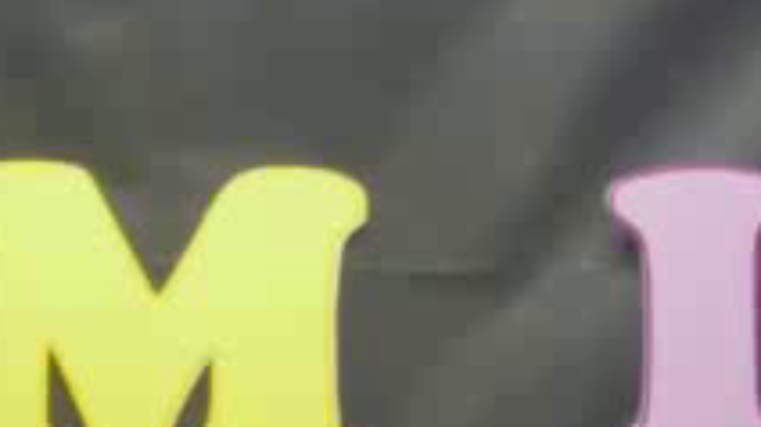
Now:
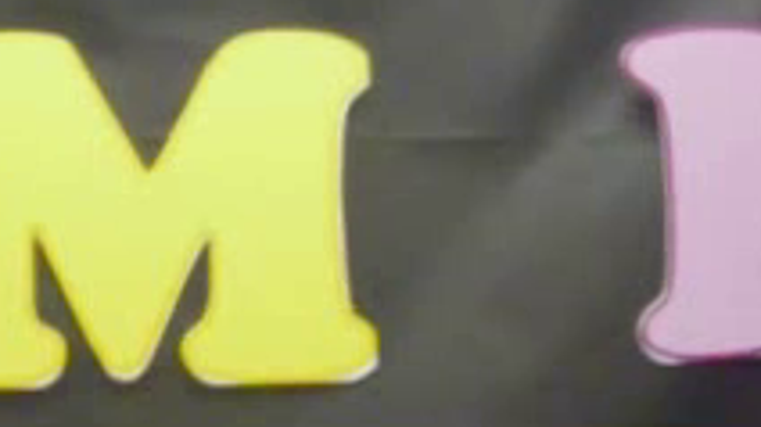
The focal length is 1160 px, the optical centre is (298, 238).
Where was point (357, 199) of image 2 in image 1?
[351, 327]
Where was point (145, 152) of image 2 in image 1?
[155, 278]
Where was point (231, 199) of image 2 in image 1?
[233, 324]
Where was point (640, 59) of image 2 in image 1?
[625, 198]
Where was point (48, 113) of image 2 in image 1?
[67, 238]
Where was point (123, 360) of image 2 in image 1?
out of view
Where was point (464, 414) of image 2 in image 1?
out of view
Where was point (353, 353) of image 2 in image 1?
out of view
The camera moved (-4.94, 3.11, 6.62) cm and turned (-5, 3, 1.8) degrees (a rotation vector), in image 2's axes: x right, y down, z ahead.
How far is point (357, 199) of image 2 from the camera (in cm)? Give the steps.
Match in image 1: (351, 327)
Lens distortion: too large to triangulate
Depth by eye ≈ 85.8 cm
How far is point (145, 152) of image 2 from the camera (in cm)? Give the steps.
Match in image 1: (155, 278)
Lens distortion: too large to triangulate
Depth by eye ≈ 85.0 cm
